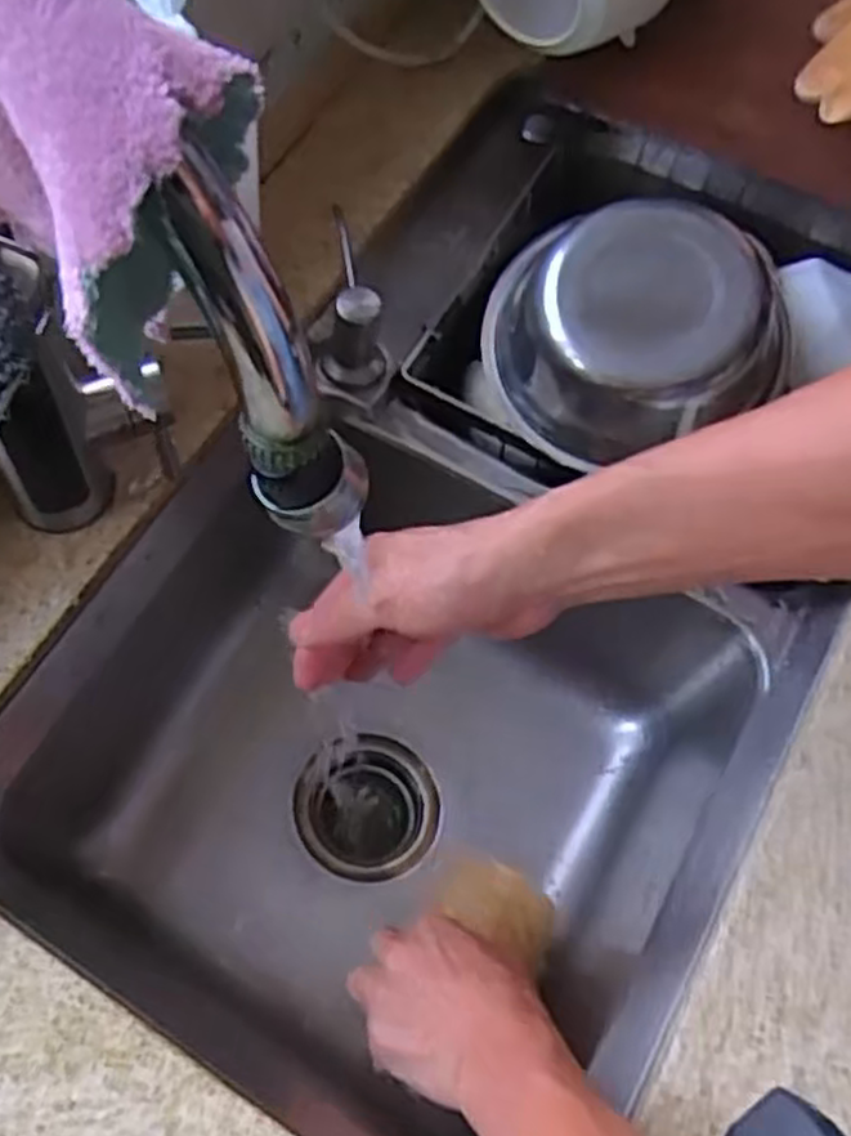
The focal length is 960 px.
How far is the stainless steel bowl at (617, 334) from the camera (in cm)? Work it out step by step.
Opposite edges: (487, 383), (776, 267)
Real size ≈ 19.4 cm
Size in pixels = √((776 - 487)² + (383 - 267)²) = 311 px
Depth = focal length × real size / size in pixels = 960 × 19.4 / 311 = 59.9 cm
